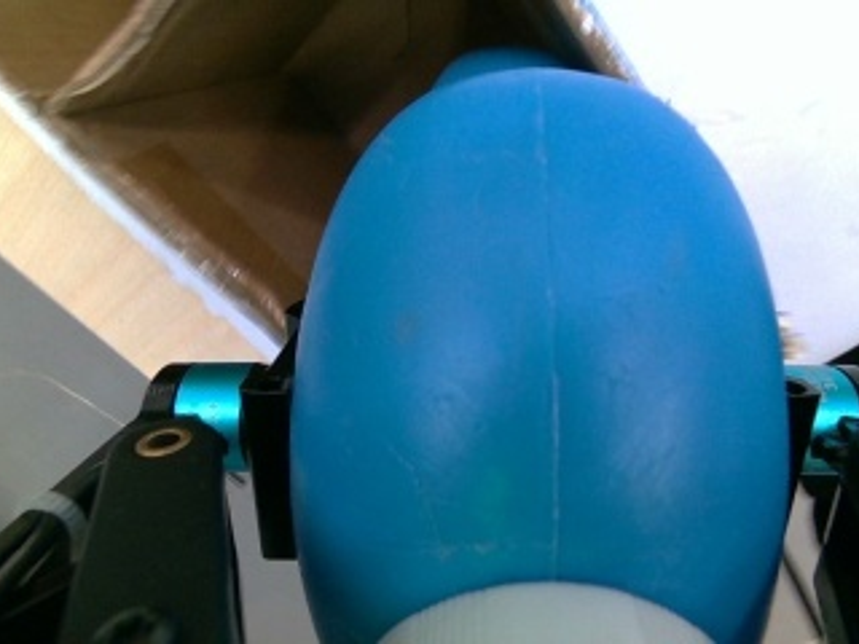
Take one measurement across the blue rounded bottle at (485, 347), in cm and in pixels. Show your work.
Real span ≈ 6.2 cm
Opposite edges: (299, 347), (779, 347)
Apparent span = 779 − 299 = 480 px
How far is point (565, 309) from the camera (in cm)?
6.7
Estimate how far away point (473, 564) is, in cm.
6.3
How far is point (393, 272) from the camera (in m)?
0.072
